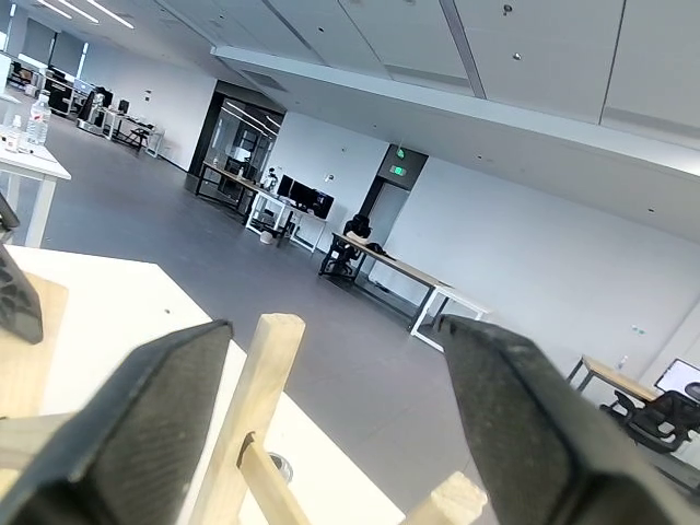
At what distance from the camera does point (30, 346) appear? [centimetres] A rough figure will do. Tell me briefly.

From the viewpoint of this photo, point (30, 346) is 22 cm away.

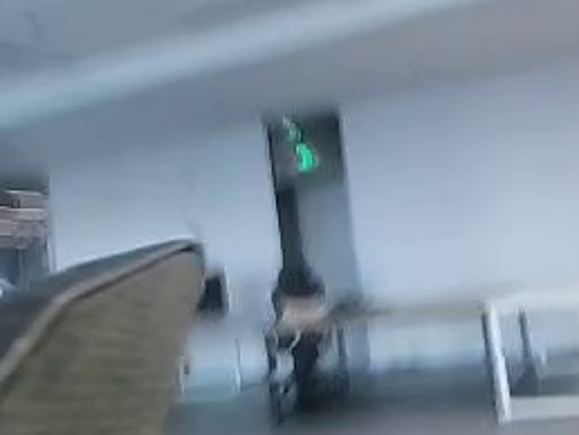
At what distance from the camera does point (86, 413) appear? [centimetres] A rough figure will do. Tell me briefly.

From the viewpoint of this photo, point (86, 413) is 7 cm away.

